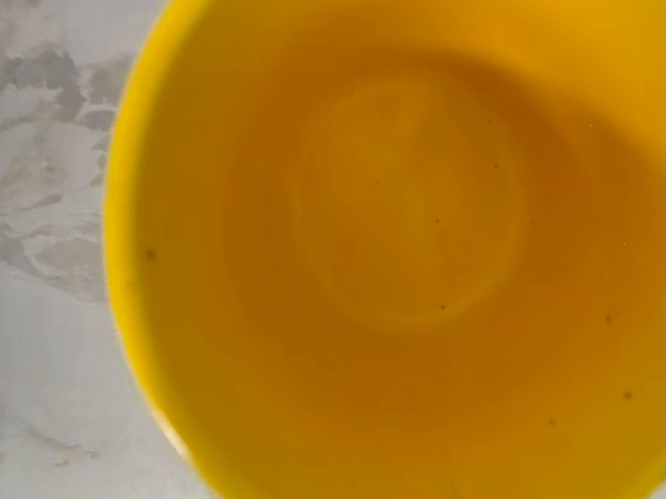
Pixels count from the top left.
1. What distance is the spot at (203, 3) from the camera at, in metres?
0.064 m
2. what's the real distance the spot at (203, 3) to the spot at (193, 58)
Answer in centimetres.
0.6 cm
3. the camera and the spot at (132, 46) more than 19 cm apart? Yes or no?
yes
